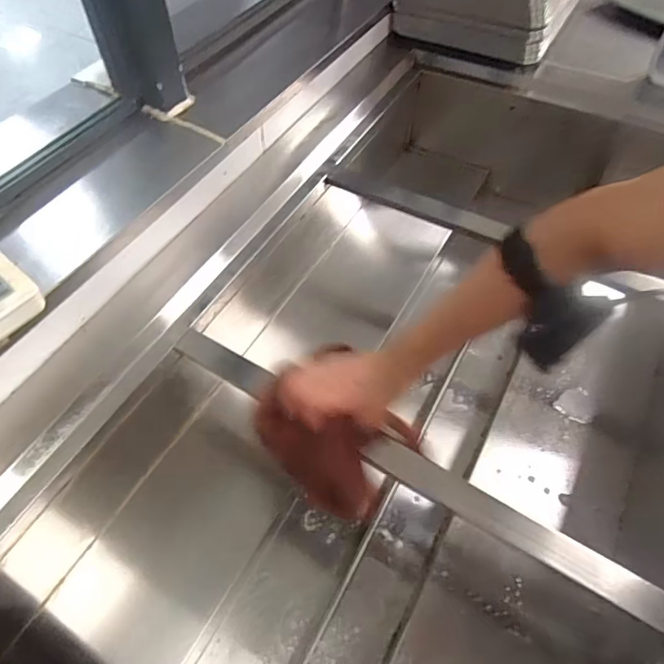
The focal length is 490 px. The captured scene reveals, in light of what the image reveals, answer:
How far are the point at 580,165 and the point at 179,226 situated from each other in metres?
0.730

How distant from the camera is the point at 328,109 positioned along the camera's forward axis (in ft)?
2.597

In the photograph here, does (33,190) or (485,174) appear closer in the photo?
(33,190)

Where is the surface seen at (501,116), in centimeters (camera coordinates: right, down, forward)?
(31.0, -40.1, 90.9)

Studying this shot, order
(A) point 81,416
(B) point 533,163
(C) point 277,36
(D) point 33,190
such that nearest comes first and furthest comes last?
(A) point 81,416, (D) point 33,190, (C) point 277,36, (B) point 533,163

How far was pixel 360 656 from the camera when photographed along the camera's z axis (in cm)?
58.7

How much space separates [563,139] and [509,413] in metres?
0.523

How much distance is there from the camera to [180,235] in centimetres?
62.8

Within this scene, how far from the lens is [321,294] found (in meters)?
1.087

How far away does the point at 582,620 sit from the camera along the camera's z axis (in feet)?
1.807

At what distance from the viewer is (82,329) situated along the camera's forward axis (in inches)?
21.40

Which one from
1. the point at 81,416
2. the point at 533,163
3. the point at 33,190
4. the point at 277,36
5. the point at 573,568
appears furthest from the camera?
the point at 533,163

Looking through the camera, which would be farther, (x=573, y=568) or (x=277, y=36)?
(x=277, y=36)

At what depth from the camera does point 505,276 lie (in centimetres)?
43.3

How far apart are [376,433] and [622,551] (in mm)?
324

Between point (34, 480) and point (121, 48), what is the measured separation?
0.539 m

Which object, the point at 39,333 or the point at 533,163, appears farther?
the point at 533,163

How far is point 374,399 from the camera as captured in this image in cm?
47.3

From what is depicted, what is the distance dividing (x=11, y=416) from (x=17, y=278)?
180 millimetres

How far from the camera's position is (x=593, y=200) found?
0.362 meters

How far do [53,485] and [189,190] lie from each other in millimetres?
375

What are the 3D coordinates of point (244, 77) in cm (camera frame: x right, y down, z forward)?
(-13.9, -40.1, 74.2)

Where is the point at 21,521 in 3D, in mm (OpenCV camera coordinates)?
(-295, 178, 460)
